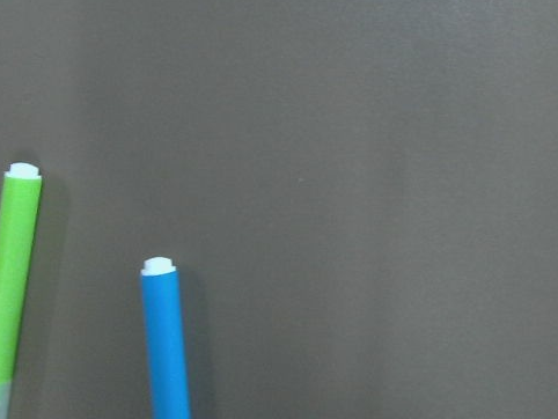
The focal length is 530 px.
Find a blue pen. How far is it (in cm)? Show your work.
Position in the image: (161, 294)
Opposite edges: (146, 340), (182, 337)
Size in pixels = sqrt((182 - 146)**2 + (340 - 337)**2) = 36 px
Physical size ~ 1.5 cm
Distance = focal length * physical size / size in pixels = 530 * 1.5 / 36 = 22.1 cm
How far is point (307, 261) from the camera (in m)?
0.24
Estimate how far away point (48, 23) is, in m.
0.25
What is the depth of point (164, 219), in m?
0.24
